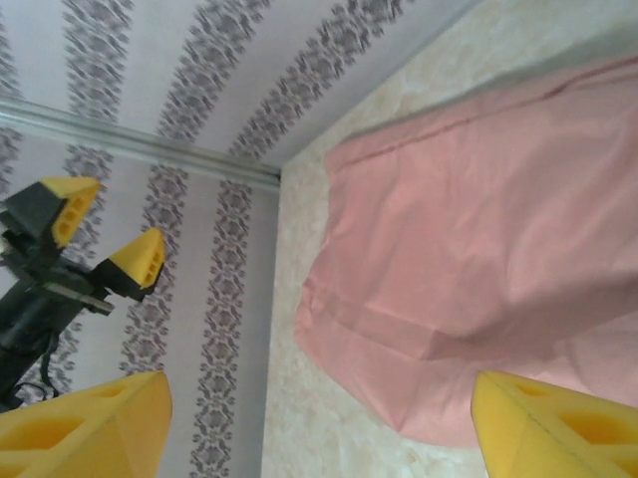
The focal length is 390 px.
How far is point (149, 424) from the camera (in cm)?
8.3
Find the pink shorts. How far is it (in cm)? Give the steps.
Location: (469, 269)
Edges: (466, 98), (466, 445)
Size in pixels = 445 - 98 = 347 px
Physical size ≈ 28.4 cm
Distance = focal length * physical size / size in pixels = 390 * 28.4 / 347 = 31.9 cm
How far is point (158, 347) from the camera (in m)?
0.68
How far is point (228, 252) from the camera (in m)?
0.78
